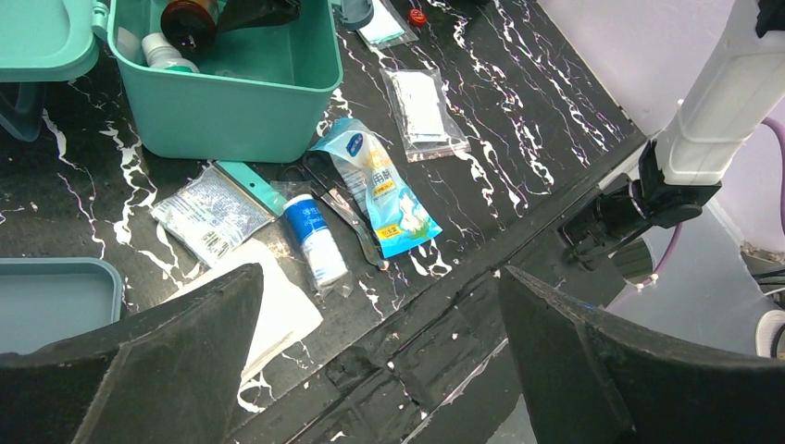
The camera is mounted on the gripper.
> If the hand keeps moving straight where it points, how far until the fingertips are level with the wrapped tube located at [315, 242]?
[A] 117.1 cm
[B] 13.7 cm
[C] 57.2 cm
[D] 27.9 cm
B
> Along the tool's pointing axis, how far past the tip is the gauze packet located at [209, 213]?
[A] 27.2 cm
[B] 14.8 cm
B
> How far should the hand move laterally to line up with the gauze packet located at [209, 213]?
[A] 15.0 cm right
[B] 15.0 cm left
B
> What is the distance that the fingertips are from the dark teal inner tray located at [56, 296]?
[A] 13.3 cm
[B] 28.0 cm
B
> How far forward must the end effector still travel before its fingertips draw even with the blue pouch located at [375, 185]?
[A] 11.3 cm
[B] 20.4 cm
B
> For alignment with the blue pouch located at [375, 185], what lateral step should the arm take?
0.8 cm left
